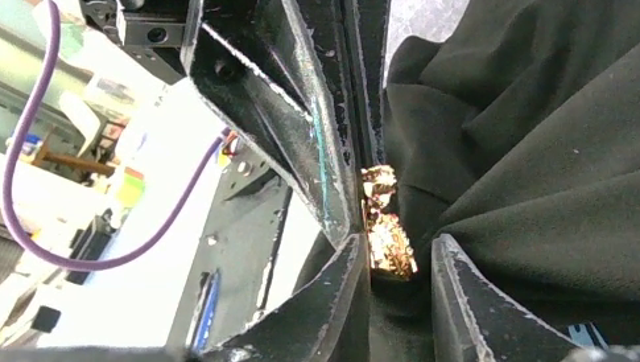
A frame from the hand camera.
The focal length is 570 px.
### What's the range from the camera to pixel (189,147)?
A. 306 millimetres B. 621 millimetres C. 1261 millimetres
B. 621 millimetres

### depth from camera for pixel (523,180)
A. 164 millimetres B. 104 millimetres
A. 164 millimetres

### Pixel (496,361) or pixel (626,344), farther from camera?
A. pixel (496,361) B. pixel (626,344)
B. pixel (626,344)

### Is the distance from the camera to pixel (561,151) smaller than the distance from the camera to pixel (442,149)?
A. No B. Yes
B. Yes

